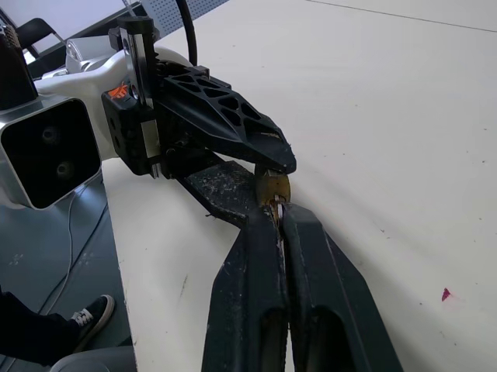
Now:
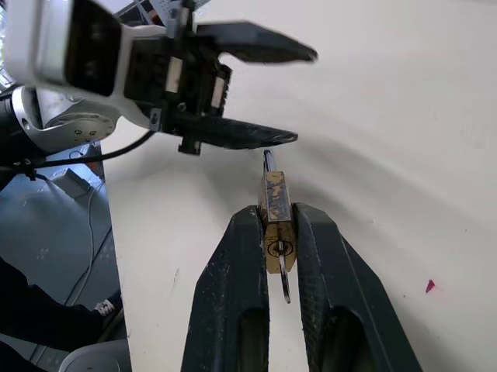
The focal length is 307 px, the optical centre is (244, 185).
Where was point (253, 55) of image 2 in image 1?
moved
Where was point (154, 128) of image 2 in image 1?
moved
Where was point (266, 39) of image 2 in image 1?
moved
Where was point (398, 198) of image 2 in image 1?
[408, 209]
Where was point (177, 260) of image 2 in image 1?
[185, 265]
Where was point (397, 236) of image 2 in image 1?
[409, 245]
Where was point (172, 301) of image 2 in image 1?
[181, 308]
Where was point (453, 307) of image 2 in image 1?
[468, 314]
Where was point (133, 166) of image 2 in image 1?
hidden
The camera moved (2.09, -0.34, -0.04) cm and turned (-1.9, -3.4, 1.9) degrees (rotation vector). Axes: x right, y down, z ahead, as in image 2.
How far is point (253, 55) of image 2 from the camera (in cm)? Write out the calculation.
In image 1: it moved, so can't triangulate
Estimated depth ≈ 16.8 cm
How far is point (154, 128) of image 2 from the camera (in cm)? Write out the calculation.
In image 1: it moved, so can't triangulate
Estimated depth ≈ 17.5 cm
